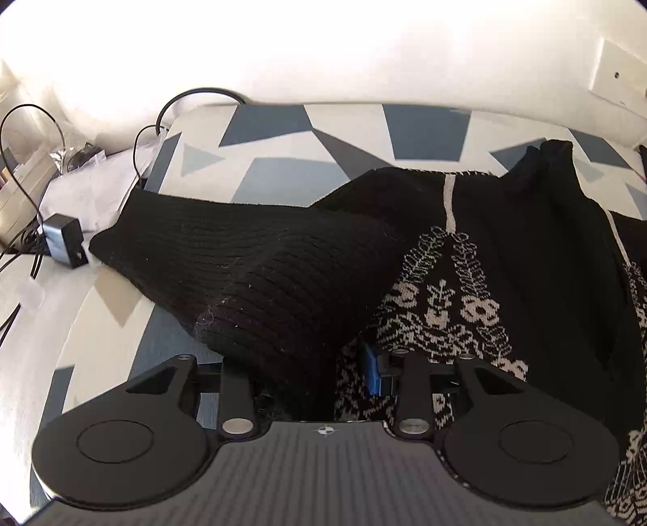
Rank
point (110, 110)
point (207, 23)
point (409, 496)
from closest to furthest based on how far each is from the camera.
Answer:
1. point (409, 496)
2. point (207, 23)
3. point (110, 110)

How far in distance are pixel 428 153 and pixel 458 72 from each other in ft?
0.434

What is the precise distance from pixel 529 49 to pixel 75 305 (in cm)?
54.1

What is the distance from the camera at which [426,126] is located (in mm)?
274

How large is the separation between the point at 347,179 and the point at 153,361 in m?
0.205

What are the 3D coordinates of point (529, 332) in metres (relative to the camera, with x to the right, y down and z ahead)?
(0.125, 0.039, 0.152)

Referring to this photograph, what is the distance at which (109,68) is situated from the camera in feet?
0.880

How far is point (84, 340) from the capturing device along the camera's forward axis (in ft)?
0.595

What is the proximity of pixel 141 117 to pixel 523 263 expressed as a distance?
0.482 metres

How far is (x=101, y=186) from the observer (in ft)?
0.962

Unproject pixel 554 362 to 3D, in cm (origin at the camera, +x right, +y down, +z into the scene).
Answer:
(14.0, 5.8, 13.9)

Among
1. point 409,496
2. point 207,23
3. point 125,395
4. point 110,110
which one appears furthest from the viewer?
point 110,110

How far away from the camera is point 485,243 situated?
0.186 metres

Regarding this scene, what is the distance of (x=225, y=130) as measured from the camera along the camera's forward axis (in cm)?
31.0

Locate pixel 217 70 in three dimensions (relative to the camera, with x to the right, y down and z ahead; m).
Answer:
(-0.131, -0.239, 0.292)

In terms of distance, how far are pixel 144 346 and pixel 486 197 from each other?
27.9 cm

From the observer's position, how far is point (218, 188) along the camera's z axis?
0.869 feet

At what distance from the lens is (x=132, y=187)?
0.296 metres

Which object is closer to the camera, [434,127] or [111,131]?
[434,127]

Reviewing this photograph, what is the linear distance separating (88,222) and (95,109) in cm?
20.7

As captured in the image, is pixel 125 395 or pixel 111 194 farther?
pixel 111 194

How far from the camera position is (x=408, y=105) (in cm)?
29.8

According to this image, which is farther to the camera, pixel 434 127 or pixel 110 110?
pixel 110 110
